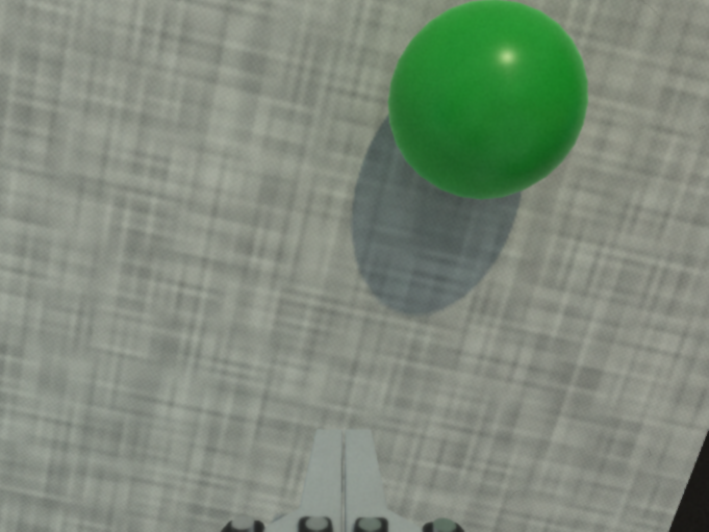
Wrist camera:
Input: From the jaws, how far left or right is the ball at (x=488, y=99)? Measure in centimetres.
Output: right by 3.6 centimetres
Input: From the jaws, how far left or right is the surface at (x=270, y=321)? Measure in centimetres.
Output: left by 2.7 centimetres
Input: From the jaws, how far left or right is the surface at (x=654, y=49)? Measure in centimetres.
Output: right by 10.4 centimetres
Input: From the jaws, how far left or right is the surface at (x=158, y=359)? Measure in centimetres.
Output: left by 6.9 centimetres
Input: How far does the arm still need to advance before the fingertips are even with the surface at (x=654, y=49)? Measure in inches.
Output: 2.1 inches
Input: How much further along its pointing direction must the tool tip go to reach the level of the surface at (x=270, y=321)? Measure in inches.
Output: 2.2 inches
